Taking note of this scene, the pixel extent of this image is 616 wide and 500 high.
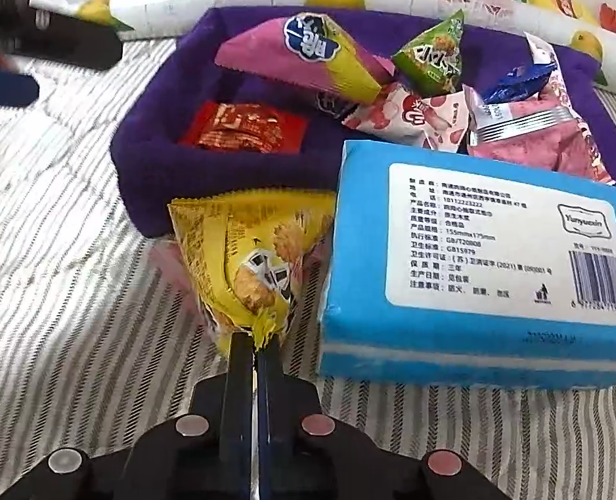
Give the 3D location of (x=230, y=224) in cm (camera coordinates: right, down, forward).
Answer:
(-3.1, -1.0, 16.0)

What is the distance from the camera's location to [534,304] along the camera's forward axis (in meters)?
0.126

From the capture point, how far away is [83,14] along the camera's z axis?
12.42 inches

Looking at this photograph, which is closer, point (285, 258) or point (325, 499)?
point (325, 499)

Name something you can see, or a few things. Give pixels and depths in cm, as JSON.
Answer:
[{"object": "red packet", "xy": [243, 126], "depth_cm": 22.2}, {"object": "pink-and-yellow packet", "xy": [299, 58], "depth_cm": 22.7}, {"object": "blue tissue pack", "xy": [490, 268], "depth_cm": 13.4}, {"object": "yellow snack packet", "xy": [253, 254], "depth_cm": 15.1}, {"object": "green packet", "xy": [434, 58], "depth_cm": 25.2}, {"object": "purple cloth tray", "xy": [148, 163], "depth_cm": 19.4}]

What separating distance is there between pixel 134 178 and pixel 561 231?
8.09 inches

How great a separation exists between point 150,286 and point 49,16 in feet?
0.463

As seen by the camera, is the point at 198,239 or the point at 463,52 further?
the point at 463,52

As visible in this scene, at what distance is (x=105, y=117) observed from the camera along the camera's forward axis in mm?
281

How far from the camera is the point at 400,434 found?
0.511ft

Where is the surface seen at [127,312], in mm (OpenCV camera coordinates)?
(-90, 32, 187)

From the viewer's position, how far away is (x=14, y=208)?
227 millimetres

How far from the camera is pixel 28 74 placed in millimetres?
146

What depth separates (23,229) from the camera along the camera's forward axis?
0.216 m

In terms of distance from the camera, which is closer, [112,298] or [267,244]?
[267,244]

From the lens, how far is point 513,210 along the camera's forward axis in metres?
0.149

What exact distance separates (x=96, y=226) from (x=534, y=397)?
256 mm

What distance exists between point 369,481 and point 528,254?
4.32 inches
